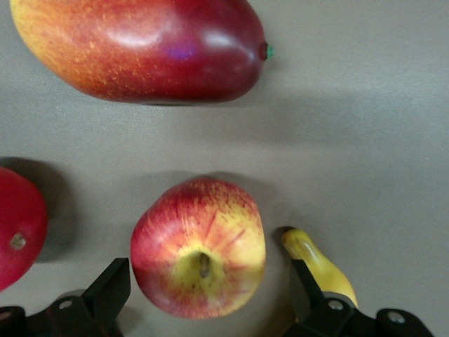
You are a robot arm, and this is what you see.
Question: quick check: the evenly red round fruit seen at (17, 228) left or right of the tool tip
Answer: left

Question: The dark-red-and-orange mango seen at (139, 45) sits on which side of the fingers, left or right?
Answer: left

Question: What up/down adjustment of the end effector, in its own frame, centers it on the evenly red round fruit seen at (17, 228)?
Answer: up: 3.5cm

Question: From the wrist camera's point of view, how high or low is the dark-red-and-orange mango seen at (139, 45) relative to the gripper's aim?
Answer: up: 11.8cm

